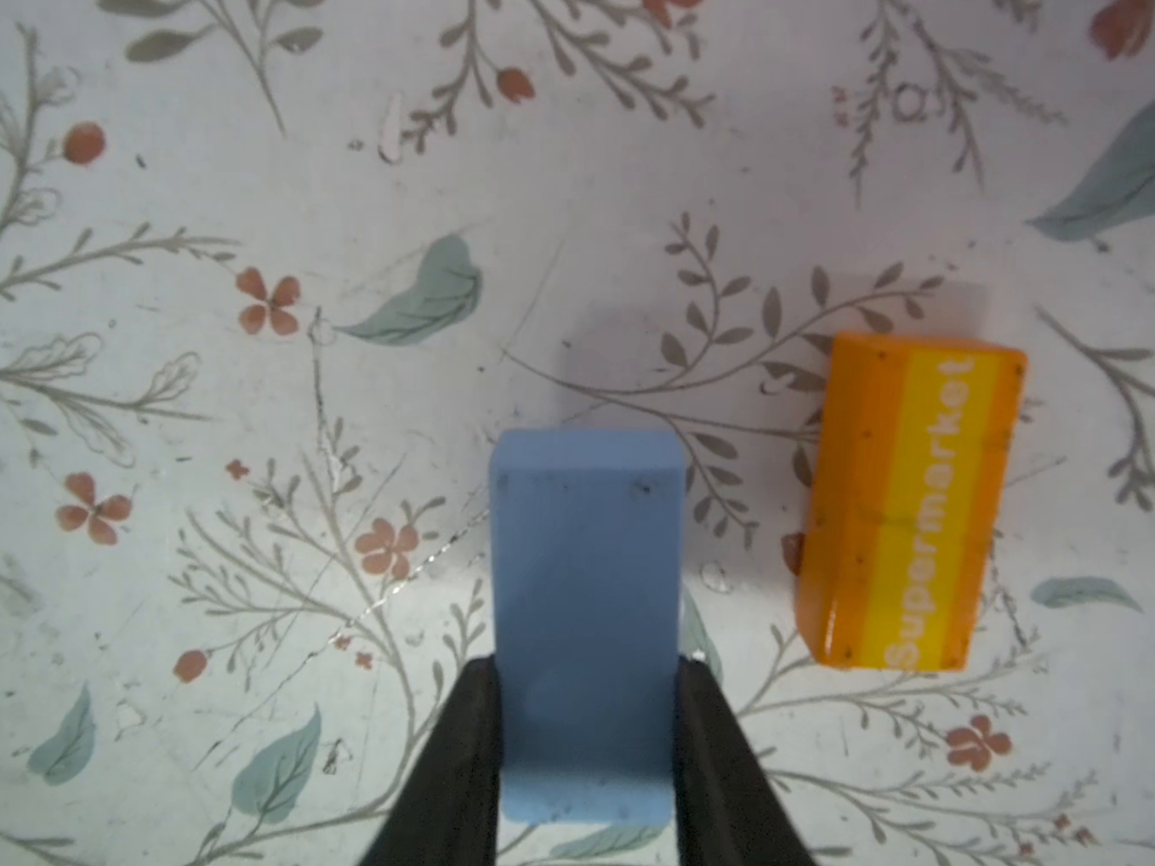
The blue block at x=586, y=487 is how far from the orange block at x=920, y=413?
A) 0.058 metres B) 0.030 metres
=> A) 0.058 metres
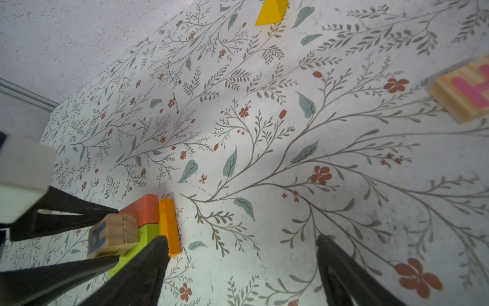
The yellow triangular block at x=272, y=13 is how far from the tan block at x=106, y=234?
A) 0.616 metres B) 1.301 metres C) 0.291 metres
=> C) 0.291 metres
